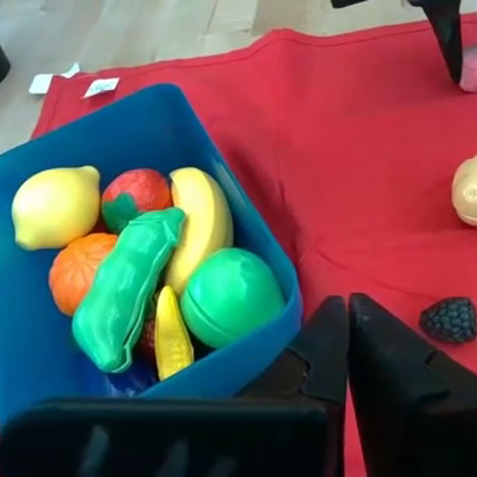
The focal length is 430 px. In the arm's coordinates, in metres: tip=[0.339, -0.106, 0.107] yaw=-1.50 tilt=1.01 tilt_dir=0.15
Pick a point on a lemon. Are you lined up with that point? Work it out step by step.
Lemon: at (54, 207)
Spot straight below the gripper: (350, 432)
Offset right in the image ~ -0.155 m
Offset up in the image ~ 0.109 m
Image right, in the arm's axes = (cos(yaw), sin(yaw)) = (cos(-1.50), sin(-1.50)) = (0.071, -0.997)
Image up, in the arm's axes = (-sin(yaw), cos(yaw)) = (0.997, 0.071)
Move = offset right * image right + offset up * image up = -0.155 * (0.071, -0.997) + 0.109 * (0.997, 0.071) = (0.098, 0.162) m
Goal = tip + move = (0.339, -0.106) + (0.098, 0.162) = (0.437, 0.056) m
Length of the move = sqrt(0.098**2 + 0.162**2) = 0.189 m
Lined up (within 0.02 m)? 0.189 >= 0.02, so no
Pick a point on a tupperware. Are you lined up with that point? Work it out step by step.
Tupperware: at (8, 298)
Spot straight below the gripper: (350, 432)
Offset right in the image ~ -0.158 m
Offset up in the image ~ 0.051 m
Image right, in the arm's axes = (cos(yaw), sin(yaw)) = (cos(-1.50), sin(-1.50)) = (0.071, -0.997)
Image up, in the arm's axes = (-sin(yaw), cos(yaw)) = (0.997, 0.071)
Move = offset right * image right + offset up * image up = -0.158 * (0.071, -0.997) + 0.051 * (0.997, 0.071) = (0.040, 0.161) m
Goal = tip + move = (0.339, -0.106) + (0.040, 0.161) = (0.379, 0.055) m
Length of the move = sqrt(0.040**2 + 0.161**2) = 0.166 m
Lined up (within 0.02 m)? 0.166 >= 0.02, so no
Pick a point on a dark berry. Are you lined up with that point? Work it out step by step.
Dark berry: at (449, 318)
Spot straight below the gripper: (350, 432)
Offset right in the image ~ 0.052 m
Offset up in the image ~ 0.046 m
Image right, in the arm's axes = (cos(yaw), sin(yaw)) = (cos(-1.50), sin(-1.50)) = (0.071, -0.997)
Image up, in the arm's axes = (-sin(yaw), cos(yaw)) = (0.997, 0.071)
Move = offset right * image right + offset up * image up = 0.052 * (0.071, -0.997) + 0.046 * (0.997, 0.071) = (0.050, -0.049) m
Goal = tip + move = (0.339, -0.106) + (0.050, -0.049) = (0.389, -0.155) m
Length of the move = sqrt(0.050**2 + (-0.049)**2) = 0.070 m
Lined up (within 0.02 m)? 0.070 >= 0.02, so no
